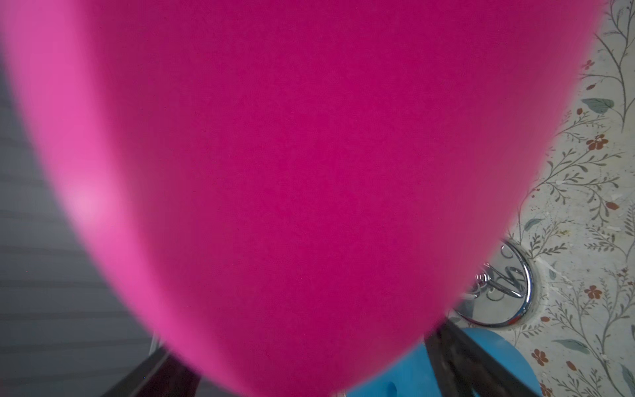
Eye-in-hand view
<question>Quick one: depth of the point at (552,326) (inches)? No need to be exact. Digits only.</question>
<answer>12</answer>
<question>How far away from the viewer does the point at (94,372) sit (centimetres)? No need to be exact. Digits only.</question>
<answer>45</answer>
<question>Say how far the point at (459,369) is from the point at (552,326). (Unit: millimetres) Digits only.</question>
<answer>362</answer>
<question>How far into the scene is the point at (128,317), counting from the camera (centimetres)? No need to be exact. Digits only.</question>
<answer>47</answer>
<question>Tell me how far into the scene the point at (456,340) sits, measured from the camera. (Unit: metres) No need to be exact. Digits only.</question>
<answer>0.08</answer>
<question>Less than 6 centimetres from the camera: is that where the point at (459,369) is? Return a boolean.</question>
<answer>false</answer>
